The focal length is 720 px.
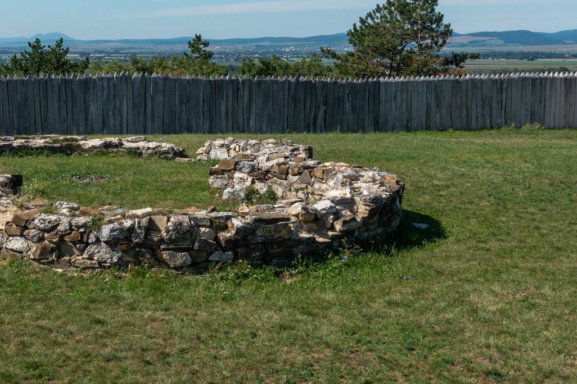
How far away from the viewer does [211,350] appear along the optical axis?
21.0 ft

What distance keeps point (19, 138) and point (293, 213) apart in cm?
1003

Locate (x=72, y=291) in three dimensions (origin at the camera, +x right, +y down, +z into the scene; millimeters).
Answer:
(-2262, 1047, 7448)

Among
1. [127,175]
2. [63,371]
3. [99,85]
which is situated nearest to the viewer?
[63,371]

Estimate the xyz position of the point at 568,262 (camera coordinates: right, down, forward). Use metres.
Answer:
(3.29, 0.82, 9.13)

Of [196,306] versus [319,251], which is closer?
[196,306]

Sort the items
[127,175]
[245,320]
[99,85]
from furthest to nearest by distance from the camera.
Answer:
[99,85], [127,175], [245,320]

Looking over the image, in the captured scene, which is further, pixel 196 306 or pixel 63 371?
pixel 196 306

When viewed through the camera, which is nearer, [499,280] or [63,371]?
[63,371]

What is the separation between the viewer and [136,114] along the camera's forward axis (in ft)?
70.4

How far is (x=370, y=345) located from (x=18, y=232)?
13.5ft

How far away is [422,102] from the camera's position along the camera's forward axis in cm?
2427

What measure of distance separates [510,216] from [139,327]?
635 centimetres

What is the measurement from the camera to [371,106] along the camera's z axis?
24.0 meters

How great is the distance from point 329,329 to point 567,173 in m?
8.55

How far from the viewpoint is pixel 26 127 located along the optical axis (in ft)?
67.3

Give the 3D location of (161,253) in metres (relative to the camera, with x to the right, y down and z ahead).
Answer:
(-1.40, 0.68, 7.94)

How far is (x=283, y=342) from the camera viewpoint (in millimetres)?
6623

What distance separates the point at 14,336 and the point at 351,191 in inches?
195

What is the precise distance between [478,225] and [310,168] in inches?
104

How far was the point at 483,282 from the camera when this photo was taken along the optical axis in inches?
330

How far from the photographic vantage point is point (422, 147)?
1749 centimetres

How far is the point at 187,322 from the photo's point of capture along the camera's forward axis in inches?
272
